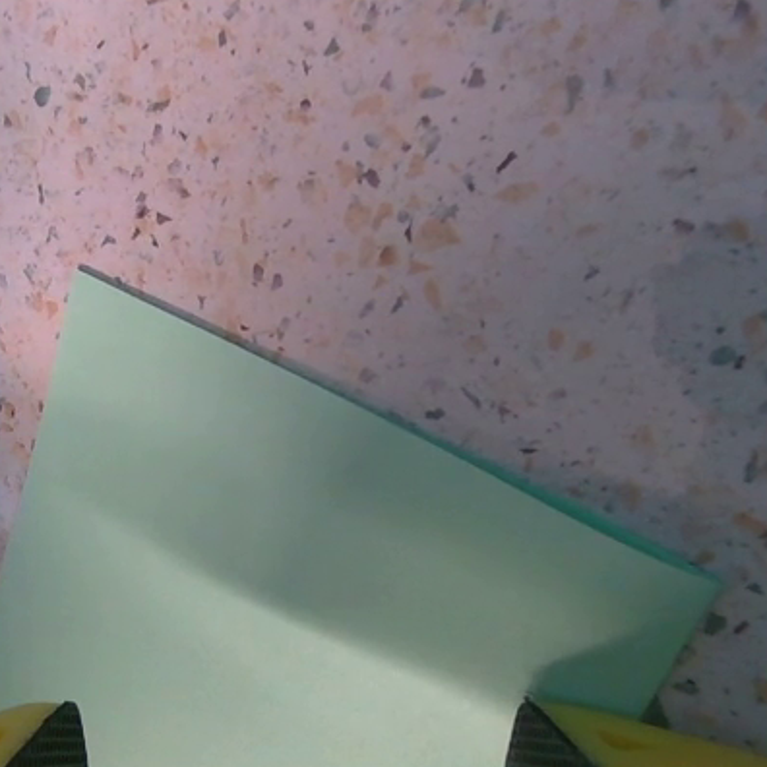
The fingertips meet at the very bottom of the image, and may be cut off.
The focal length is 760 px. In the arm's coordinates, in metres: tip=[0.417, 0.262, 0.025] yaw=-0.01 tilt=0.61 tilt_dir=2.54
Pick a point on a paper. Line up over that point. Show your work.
Paper: pixel (295, 611)
Where the gripper would land: (350, 695)
Gap right in the picture ≈ -0.009 m
Gap up in the picture ≈ 0.011 m
Picture right, in the arm's axes = (cos(yaw), sin(yaw)) = (cos(-0.01), sin(-0.01)) = (1.000, -0.010)
Picture up, in the arm's axes = (-sin(yaw), cos(yaw)) = (0.010, 1.000)
Move = gap right × picture right + gap up × picture up = -0.009 × (1.000, -0.010) + 0.011 × (0.010, 1.000) = (-0.009, 0.011) m
Target = tip + move = (0.417, 0.262) + (-0.009, 0.011) = (0.408, 0.273) m
Length of the move = √((-0.009)² + 0.011²) = 0.014 m
Lined up to begin with (within 0.02 m)? 0.014 < 0.02, so yes
